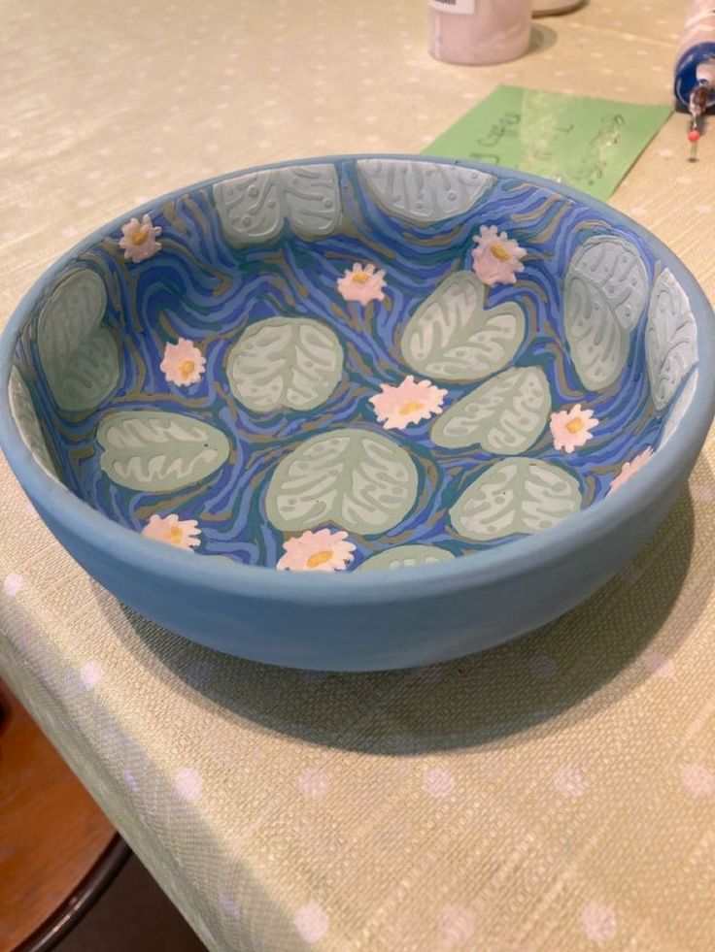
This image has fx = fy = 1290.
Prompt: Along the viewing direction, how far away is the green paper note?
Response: 46.3 cm.

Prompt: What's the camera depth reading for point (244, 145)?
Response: 48.9 cm.

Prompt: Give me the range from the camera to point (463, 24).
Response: 52.3 cm.

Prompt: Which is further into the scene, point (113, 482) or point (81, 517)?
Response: Point (113, 482).

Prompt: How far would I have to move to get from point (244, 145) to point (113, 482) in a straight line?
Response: 21.6 cm.

